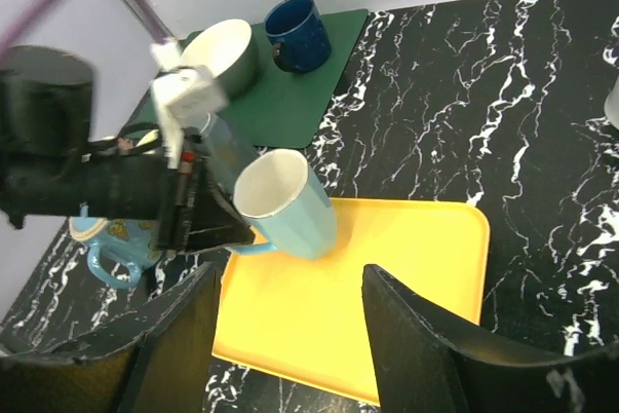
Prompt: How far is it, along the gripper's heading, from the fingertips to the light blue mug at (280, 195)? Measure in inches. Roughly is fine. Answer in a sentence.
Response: The forward distance from the fingertips along the gripper's pointing direction to the light blue mug at (280, 195) is 7 in.

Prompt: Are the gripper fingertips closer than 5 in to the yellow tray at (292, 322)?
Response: no

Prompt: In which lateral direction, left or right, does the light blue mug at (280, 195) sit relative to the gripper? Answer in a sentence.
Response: To line up with the light blue mug at (280, 195), the gripper must shift left.

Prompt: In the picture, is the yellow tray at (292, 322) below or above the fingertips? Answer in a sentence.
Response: The yellow tray at (292, 322) appears below the fingertips in the picture.

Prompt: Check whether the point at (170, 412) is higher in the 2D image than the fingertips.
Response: No.

